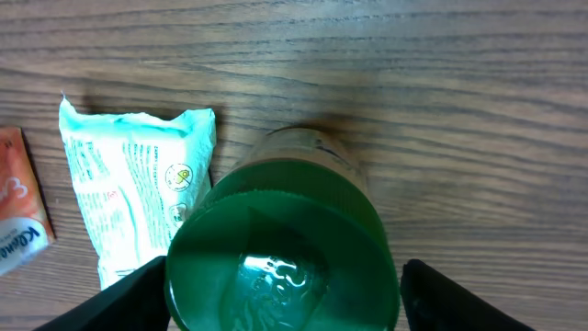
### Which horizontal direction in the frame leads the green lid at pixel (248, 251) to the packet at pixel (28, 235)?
Left

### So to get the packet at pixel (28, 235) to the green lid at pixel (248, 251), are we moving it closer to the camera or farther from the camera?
Closer

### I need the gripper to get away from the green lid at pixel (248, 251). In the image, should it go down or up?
Down

